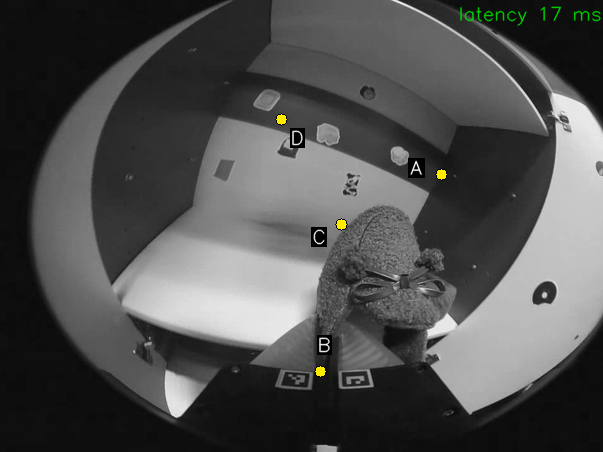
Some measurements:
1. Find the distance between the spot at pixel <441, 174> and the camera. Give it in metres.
0.377 m
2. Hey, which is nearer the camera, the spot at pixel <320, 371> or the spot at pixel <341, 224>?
The spot at pixel <320, 371>
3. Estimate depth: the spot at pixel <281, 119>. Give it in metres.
0.316 m
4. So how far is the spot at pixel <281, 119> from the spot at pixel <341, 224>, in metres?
0.268 m
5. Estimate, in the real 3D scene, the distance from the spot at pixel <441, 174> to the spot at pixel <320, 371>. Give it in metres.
0.496 m
